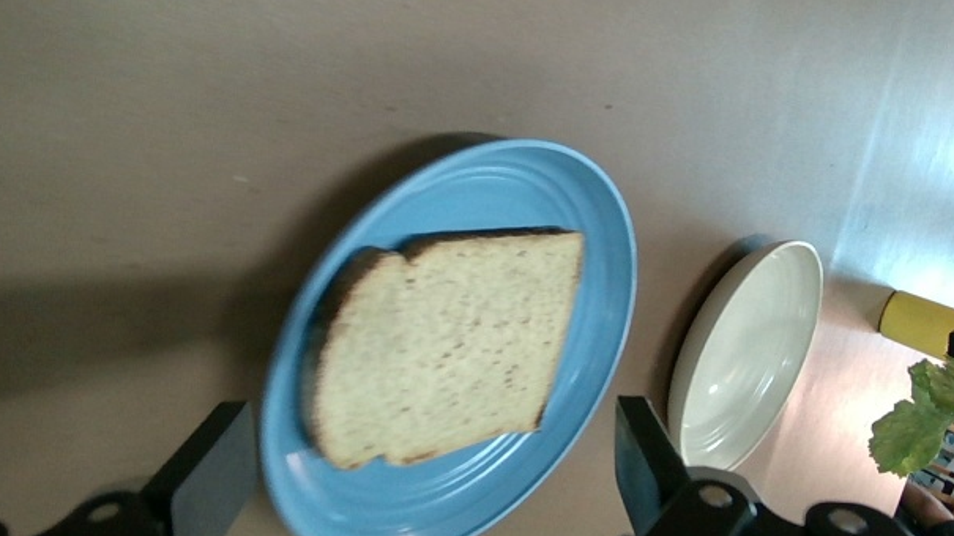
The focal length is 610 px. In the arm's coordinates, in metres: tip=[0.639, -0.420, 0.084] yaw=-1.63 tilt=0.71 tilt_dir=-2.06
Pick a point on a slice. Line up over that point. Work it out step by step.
Slice: at (437, 349)
Going straight down, the gripper lands at: (315, 297)
Offset right in the image ≈ 0.052 m
Offset up in the image ≈ -0.047 m
Image right, in the arm's axes = (cos(yaw), sin(yaw)) = (cos(-1.63), sin(-1.63)) = (-0.059, -0.998)
Image up, in the arm's axes = (-sin(yaw), cos(yaw)) = (0.998, -0.059)
Move = offset right × image right + offset up × image up = 0.052 × (-0.059, -0.998) + (-0.047) × (0.998, -0.059) = (-0.050, -0.049) m
Target = tip + move = (0.639, -0.420) + (-0.050, -0.049) = (0.589, -0.469) m
Length of the move = √((-0.050)² + (-0.049)²) = 0.070 m
Lined up before the move (within 0.02 m)? 0.070 ≥ 0.02, so no
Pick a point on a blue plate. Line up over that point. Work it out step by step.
Blue plate: at (434, 505)
Going straight down, the gripper lands at: (315, 297)
Offset right in the image ≈ 0.046 m
Offset up in the image ≈ -0.136 m
Image right, in the arm's axes = (cos(yaw), sin(yaw)) = (cos(-1.63), sin(-1.63)) = (-0.059, -0.998)
Image up, in the arm's axes = (-sin(yaw), cos(yaw)) = (0.998, -0.059)
Move = offset right × image right + offset up × image up = 0.046 × (-0.059, -0.998) + (-0.136) × (0.998, -0.059) = (-0.138, -0.038) m
Target = tip + move = (0.639, -0.420) + (-0.138, -0.038) = (0.501, -0.458) m
Length of the move = √((-0.138)² + (-0.038)²) = 0.143 m
Lined up before the move (within 0.02 m)? 0.143 ≥ 0.02, so no
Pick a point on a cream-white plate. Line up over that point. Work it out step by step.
Cream-white plate: at (746, 344)
Going straight down, the gripper lands at: (315, 297)
Offset right in the image ≈ 0.358 m
Offset up in the image ≈ -0.189 m
Image right, in the arm's axes = (cos(yaw), sin(yaw)) = (cos(-1.63), sin(-1.63)) = (-0.059, -0.998)
Image up, in the arm's axes = (-sin(yaw), cos(yaw)) = (0.998, -0.059)
Move = offset right × image right + offset up × image up = 0.358 × (-0.059, -0.998) + (-0.189) × (0.998, -0.059) = (-0.210, -0.346) m
Target = tip + move = (0.639, -0.420) + (-0.210, -0.346) = (0.429, -0.766) m
Length of the move = √((-0.210)² + (-0.346)²) = 0.405 m
Lined up before the move (within 0.02 m)? 0.405 ≥ 0.02, so no
